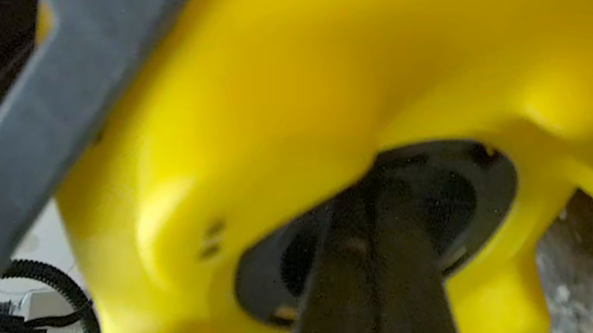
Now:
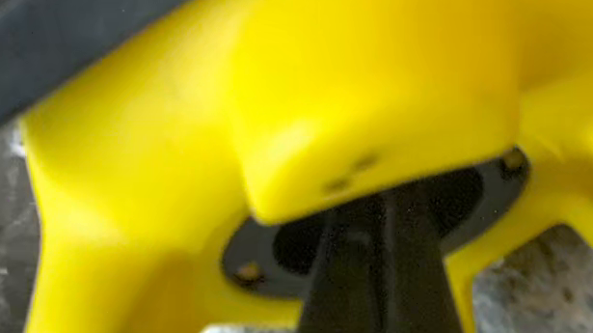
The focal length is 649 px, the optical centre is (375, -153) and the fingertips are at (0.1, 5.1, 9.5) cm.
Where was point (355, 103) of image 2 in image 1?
[181, 185]
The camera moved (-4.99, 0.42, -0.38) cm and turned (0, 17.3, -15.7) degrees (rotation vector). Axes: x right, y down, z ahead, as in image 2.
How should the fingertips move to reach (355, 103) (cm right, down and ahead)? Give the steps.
In image 1: (181, 185)
Lens distortion: small
Corrected for the turn = (181, 185) rotated by (0, -17.3, 15.7) degrees = (-167, 139)
Parallax in x = -167 - 355 = -522 px
Pixels from centre = -167 - 375 = -542 px
Depth = (focal length * move right - pixels from centre * move ahead) / parallax = (649 * (-4.99) - (-542) * (-0.38)) / (-522) = (-3238.51 - 205.96) / (-522) = -3444.47 / (-522) = 6.6 cm
Right of the camera ~ -0.2 cm
Down from the camera ~ 2.4 cm
Offset = (right, down, depth) - fingertips = (-0.2, 2.4, 6.6) - (0.1, 5.1, 9.5) = (-0.3, -2.7, -2.9) cm
Between the fingers? no
